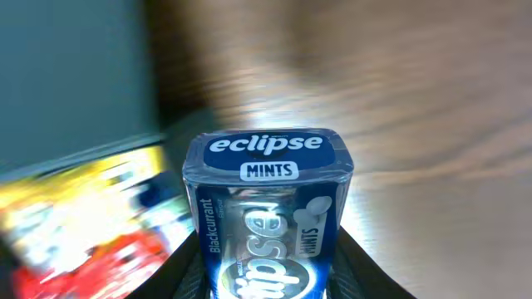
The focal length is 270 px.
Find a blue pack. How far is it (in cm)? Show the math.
Location: (267, 177)
Endpoints: (193, 213), (341, 213)
Size in pixels = 341 − 193 = 148 px
Real size ≈ 3.7 cm
Distance from the camera = focal length × real size / size in pixels = 270 × 3.7 / 148 = 6.8 cm
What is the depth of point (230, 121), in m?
0.200
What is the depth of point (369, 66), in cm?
17.2
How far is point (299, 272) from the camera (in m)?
0.076
